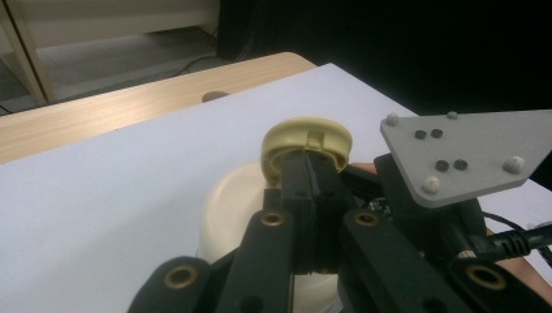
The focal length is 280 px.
What's the distance to the spot at 77,97 from the camera position? Give it in mm. Answer in JSON.

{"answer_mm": 1267}

what's the real distance the spot at 186,158 to the spot at 156,41
Give it in mm. Answer in JSON.

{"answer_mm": 1745}

When you look at this picture and think about how far things are from the camera, which would you say is nearer, the spot at 156,41 or the spot at 102,149? Answer in JSON.

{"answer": "spot at 102,149"}

If you stretched a string from the spot at 116,257 straight to the spot at 456,154, how long would it be? Give it in mm. Answer in JSON.

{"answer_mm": 231}

Please give distance of the spot at 46,193 from the spot at 77,97. Give it in mm. Answer in JSON.

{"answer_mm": 1284}

Would you say the spot at 456,154 or the spot at 116,257 is farther from the camera? Answer in JSON.

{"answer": "spot at 116,257"}

What's the distance from my viewpoint to the spot at 186,158? Give it in mm. Answer in JSON.

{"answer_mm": 296}

